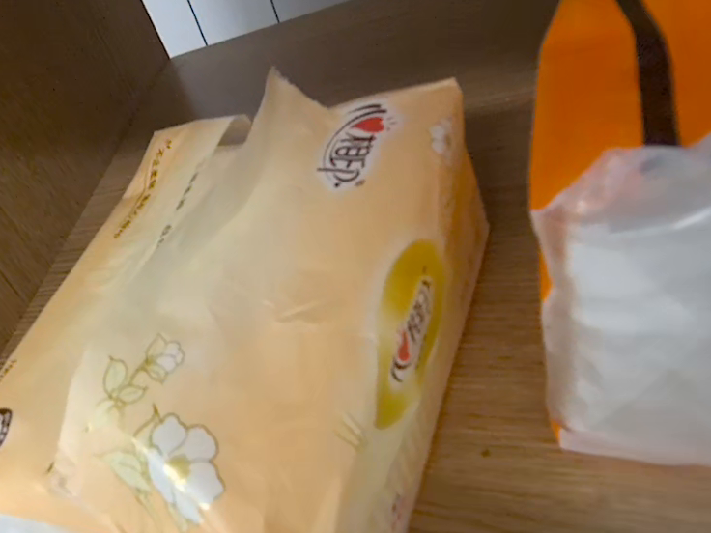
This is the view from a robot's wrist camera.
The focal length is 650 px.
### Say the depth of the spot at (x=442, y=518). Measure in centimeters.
14.9 cm.

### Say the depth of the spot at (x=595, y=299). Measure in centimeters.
11.5 cm.

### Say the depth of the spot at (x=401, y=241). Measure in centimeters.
14.3 cm.

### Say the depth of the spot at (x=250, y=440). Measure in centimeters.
11.4 cm.

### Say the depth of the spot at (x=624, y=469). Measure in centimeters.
14.9 cm.

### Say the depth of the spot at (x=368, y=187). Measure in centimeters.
15.0 cm.

